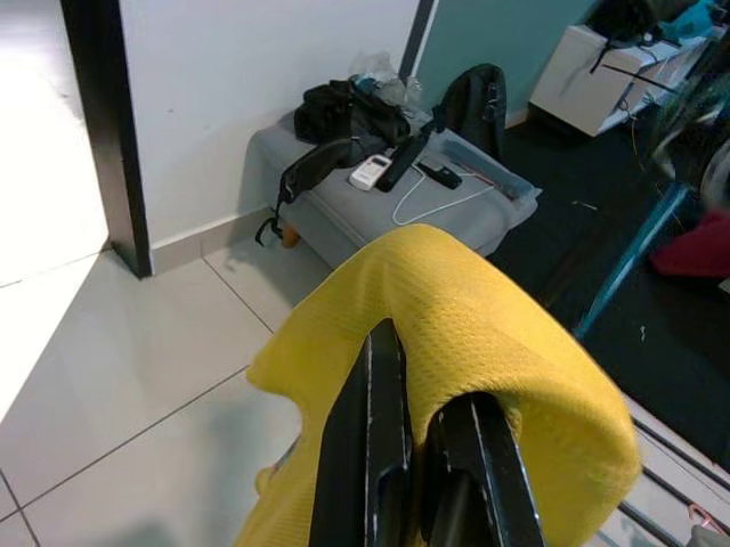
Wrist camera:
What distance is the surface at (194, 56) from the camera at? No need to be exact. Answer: 85 cm
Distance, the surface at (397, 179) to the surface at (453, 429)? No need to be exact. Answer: 102 cm
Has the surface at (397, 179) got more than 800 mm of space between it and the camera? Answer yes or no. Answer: Yes
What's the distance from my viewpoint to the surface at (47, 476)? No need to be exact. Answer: 81 cm
